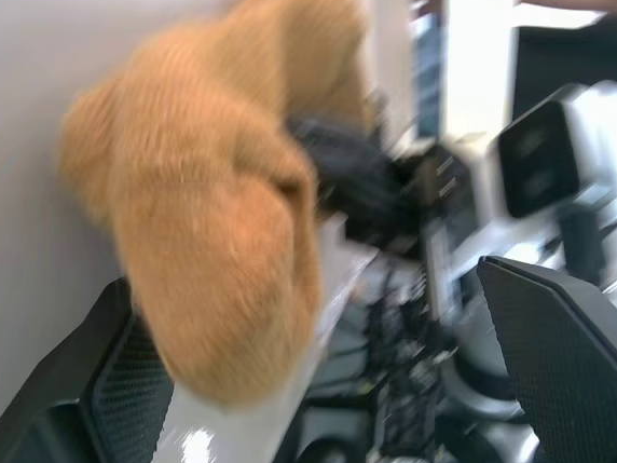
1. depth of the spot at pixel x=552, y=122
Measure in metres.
0.151
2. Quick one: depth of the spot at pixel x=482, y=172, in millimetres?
178
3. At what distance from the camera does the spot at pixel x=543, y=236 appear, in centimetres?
16.8
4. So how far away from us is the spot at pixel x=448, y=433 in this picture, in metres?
0.342
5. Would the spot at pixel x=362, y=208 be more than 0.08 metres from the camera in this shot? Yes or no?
Yes.
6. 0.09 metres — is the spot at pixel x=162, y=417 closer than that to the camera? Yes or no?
Yes.
